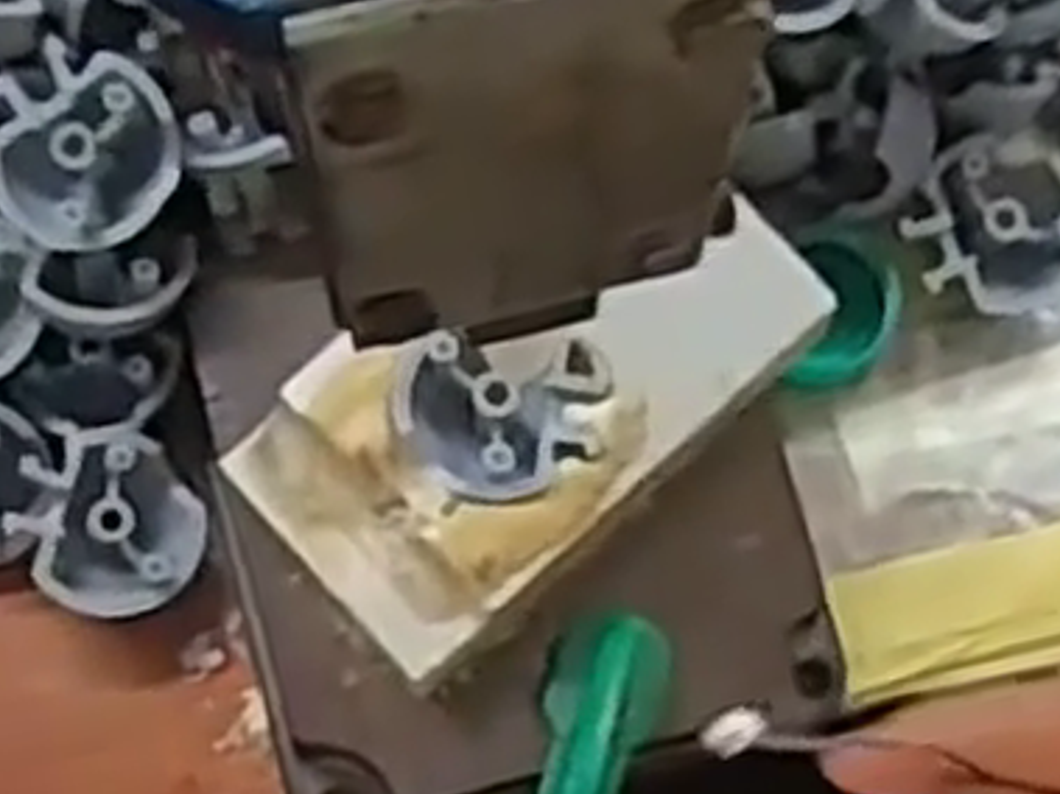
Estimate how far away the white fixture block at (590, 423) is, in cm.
38.4
